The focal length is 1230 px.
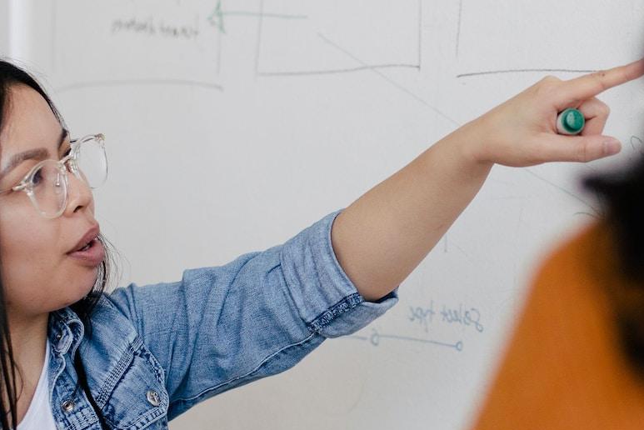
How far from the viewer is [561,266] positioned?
1.60ft

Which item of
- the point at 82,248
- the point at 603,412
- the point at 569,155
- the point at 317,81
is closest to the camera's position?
the point at 603,412

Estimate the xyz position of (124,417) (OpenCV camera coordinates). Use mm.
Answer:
(-192, 199, 1248)

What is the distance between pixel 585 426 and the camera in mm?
462

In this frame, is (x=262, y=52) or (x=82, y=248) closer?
(x=82, y=248)

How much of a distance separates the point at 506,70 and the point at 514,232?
178 millimetres

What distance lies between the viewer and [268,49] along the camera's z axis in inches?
62.5

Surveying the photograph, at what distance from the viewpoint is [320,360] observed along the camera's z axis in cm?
157

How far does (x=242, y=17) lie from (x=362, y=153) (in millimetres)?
272

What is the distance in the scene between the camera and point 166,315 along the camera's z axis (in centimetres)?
131

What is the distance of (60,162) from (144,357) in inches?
8.6

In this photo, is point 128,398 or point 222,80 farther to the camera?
point 222,80

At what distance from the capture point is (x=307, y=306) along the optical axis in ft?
3.99

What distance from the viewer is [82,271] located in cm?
123

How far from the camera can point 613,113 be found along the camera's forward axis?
122cm

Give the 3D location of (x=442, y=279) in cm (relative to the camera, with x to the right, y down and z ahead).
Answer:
(14, 7, 140)

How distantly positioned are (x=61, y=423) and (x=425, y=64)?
0.55 meters

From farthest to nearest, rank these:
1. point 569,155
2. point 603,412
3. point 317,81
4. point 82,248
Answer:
point 317,81 > point 82,248 > point 569,155 > point 603,412

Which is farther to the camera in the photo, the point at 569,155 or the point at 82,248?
the point at 82,248

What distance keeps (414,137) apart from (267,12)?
0.29 metres

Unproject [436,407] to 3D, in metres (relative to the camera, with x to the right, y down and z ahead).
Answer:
(0.13, 0.22, 1.42)

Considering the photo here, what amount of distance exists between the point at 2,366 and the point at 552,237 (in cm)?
56

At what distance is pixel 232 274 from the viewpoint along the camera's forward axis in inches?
50.4
